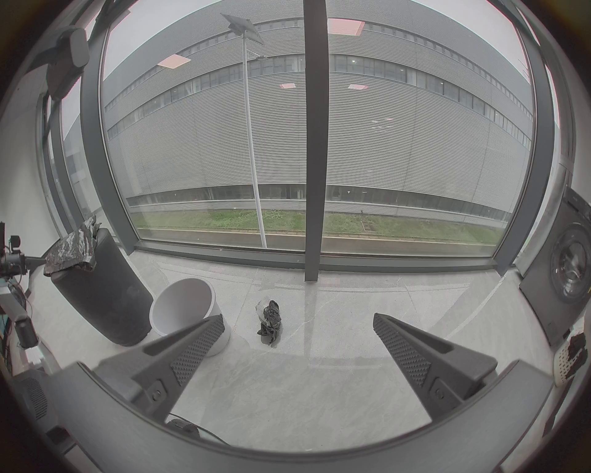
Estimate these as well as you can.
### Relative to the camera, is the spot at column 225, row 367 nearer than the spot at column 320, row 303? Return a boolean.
True

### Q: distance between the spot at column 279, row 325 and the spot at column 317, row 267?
301 millimeters

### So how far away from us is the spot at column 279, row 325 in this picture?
551 millimeters

